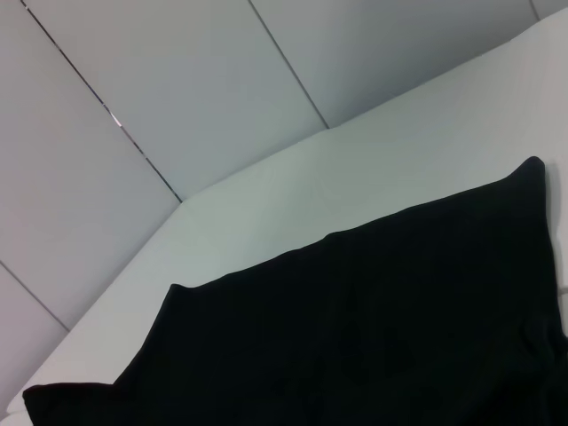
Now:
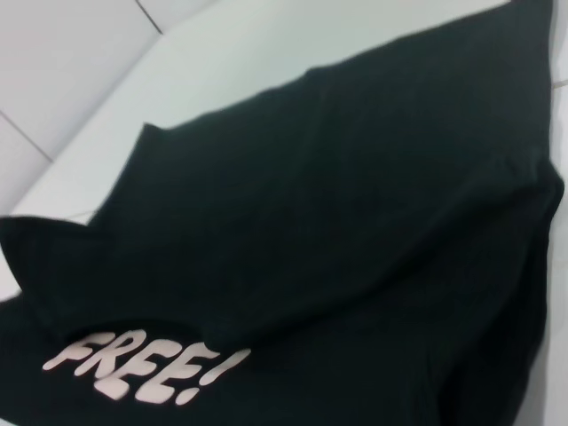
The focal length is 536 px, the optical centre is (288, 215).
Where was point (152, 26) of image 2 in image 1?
[173, 196]
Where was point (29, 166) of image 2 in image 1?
[46, 336]
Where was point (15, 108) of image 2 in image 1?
[38, 280]
